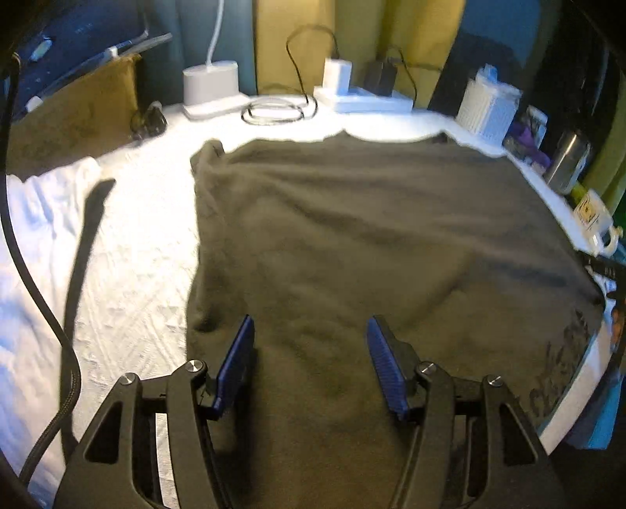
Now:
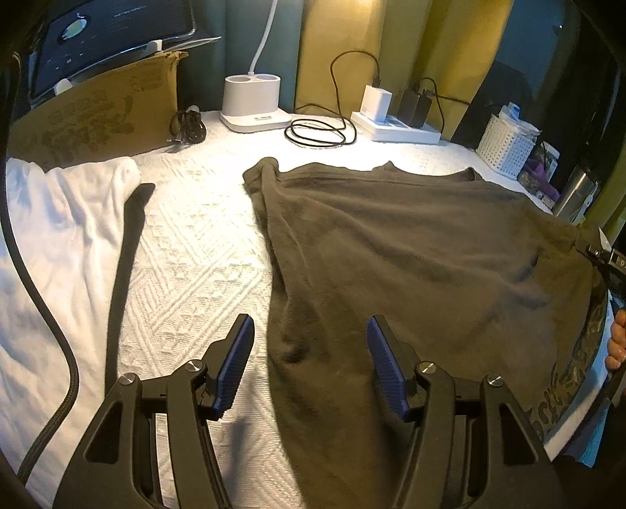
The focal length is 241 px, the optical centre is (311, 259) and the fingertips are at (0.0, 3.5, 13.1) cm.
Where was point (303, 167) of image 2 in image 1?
[248, 144]
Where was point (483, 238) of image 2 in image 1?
[453, 202]
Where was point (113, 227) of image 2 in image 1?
[74, 221]
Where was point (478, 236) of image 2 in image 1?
[445, 199]
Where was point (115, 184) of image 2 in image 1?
[77, 183]
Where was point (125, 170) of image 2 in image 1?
[85, 169]
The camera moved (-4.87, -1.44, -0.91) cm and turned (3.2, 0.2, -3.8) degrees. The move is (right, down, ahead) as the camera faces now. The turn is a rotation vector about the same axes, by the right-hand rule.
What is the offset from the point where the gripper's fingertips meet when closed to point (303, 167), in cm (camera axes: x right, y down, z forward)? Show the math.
Same point in image 1: (248, 144)
Lens distortion: too large to triangulate
Depth ≈ 22.1 cm
Right of the camera ≈ -0.8 cm
Down from the camera ≈ -8.9 cm
Offset = (right, down, depth) - fingertips = (-0.8, -8.9, 22.1) - (0.0, 3.5, 13.1) = (-0.8, -12.4, 9.0) cm
Between the fingers? no
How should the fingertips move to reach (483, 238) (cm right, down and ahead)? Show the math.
Same point in image 1: (453, 202)
Lens distortion: too large to triangulate
Depth ≈ 22.0 cm
Right of the camera ≈ 19.3 cm
Down from the camera ≈ -2.3 cm
Offset = (right, down, depth) - fingertips = (19.3, -2.3, 22.0) - (0.0, 3.5, 13.1) = (19.3, -5.8, 8.9) cm
Between the fingers? no
